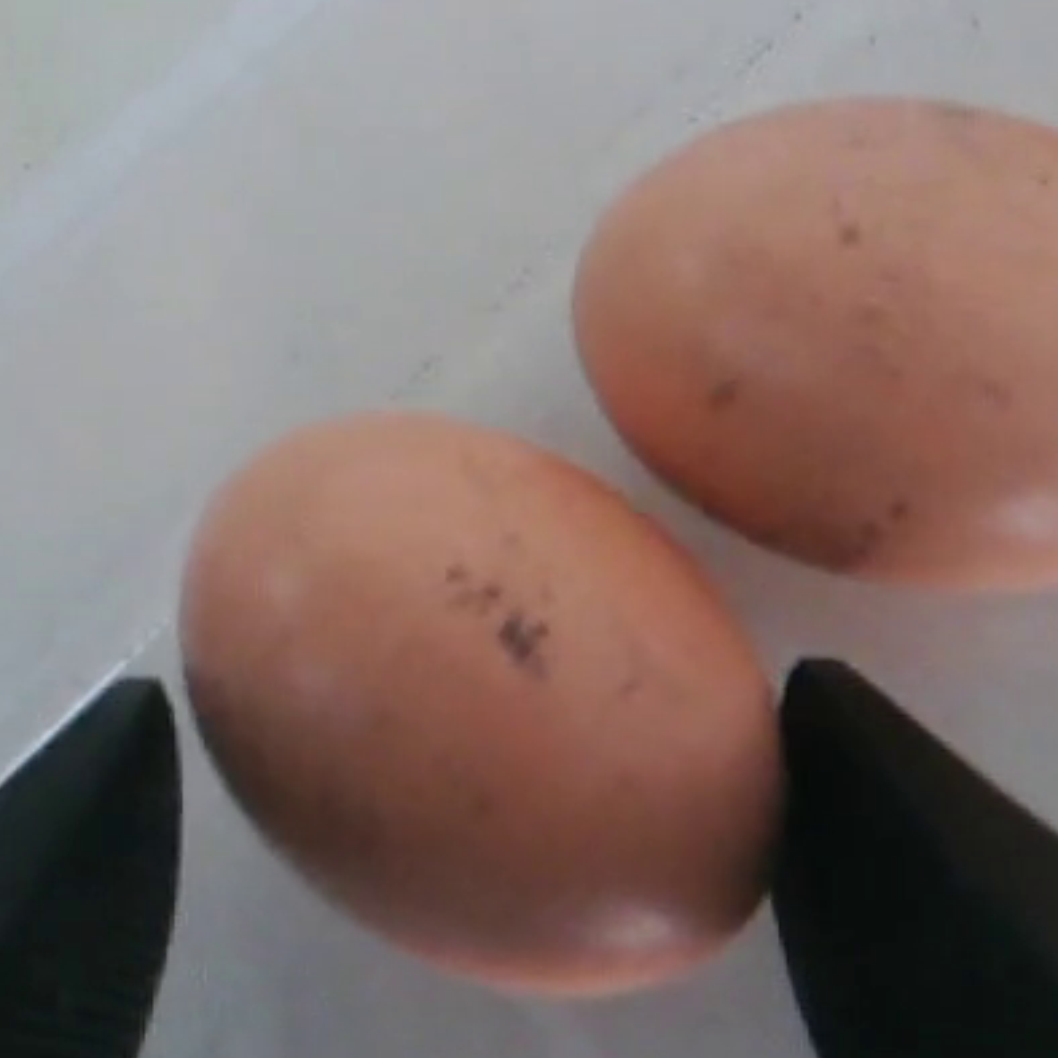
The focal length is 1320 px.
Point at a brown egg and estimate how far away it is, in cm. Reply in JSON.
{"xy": [922, 342], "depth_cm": 10.7}
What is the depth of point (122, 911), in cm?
10.2
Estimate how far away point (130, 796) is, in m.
0.10
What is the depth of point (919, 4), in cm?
15.6
